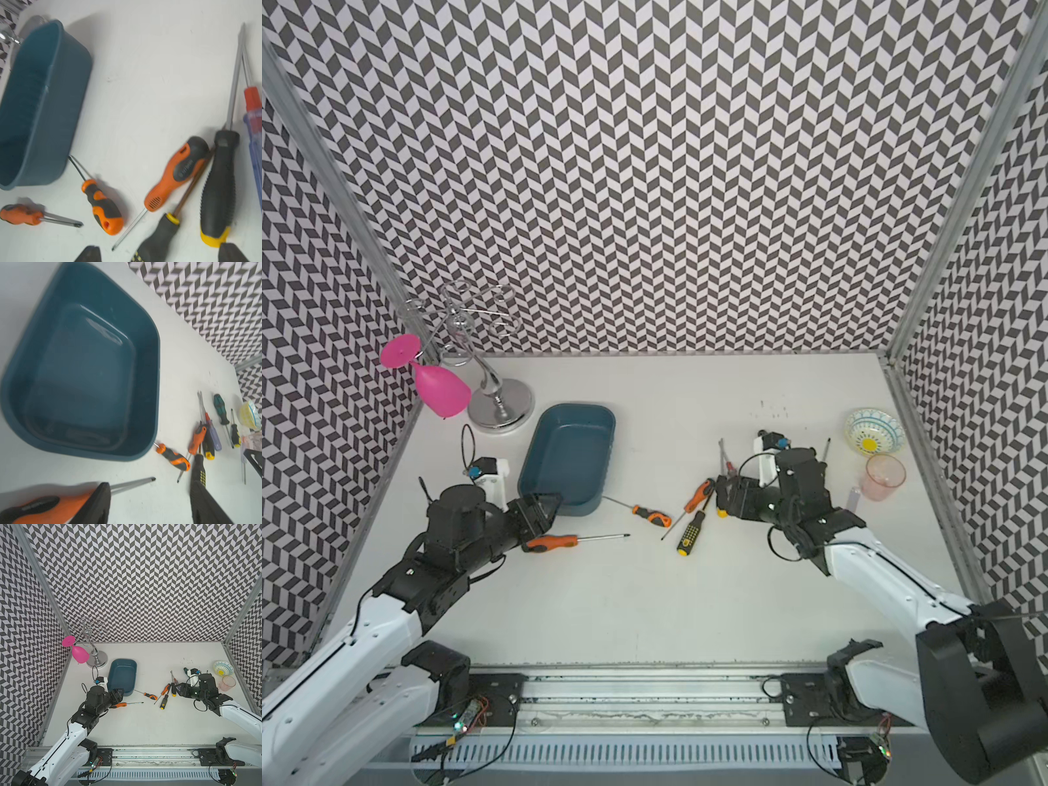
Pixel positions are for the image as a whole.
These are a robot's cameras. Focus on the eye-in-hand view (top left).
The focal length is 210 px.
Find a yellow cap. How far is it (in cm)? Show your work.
Location: (213, 241)
Opposite edges: (203, 240), (227, 236)
Span in the image = √((227 − 203)² + (240 − 236)²) = 24 px
True span ≈ 1.8 cm
Distance = focal length × true span / span in the image = 210 × 1.8 / 24 = 15.8 cm
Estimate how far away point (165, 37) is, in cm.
26.4
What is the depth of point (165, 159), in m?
0.221
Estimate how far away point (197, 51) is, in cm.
23.0
